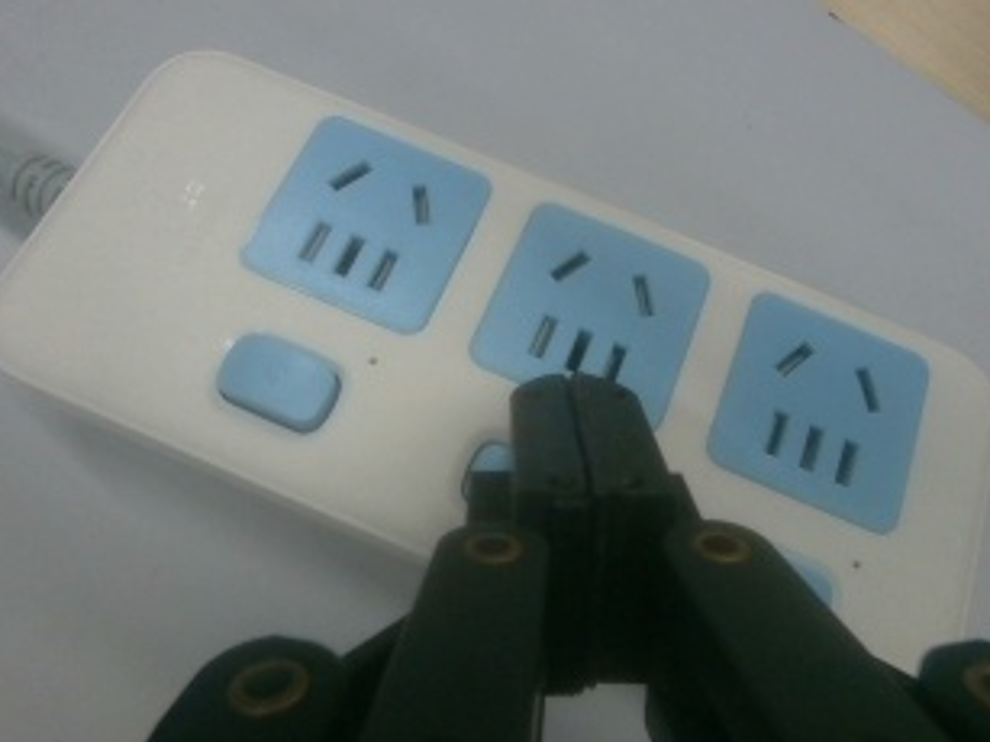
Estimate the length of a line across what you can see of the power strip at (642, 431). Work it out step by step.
True span ≈ 16.5 cm
Edge pixels: (59, 200), (973, 563)
Span in the image = sqrt((973 - 59)^2 + (563 - 200)^2) = 983 px
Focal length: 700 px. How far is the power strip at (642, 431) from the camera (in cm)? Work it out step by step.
Depth = focal length * true span / span in the image = 700 * 16.5 / 983 = 11.7 cm
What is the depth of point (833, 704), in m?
0.05
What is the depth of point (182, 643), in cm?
12.5
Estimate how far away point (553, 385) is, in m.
0.12
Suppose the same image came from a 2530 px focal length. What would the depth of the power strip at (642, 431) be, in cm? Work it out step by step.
Depth = focal length * true span / span in the image = 2530 * 16.5 / 983 = 42.5 cm
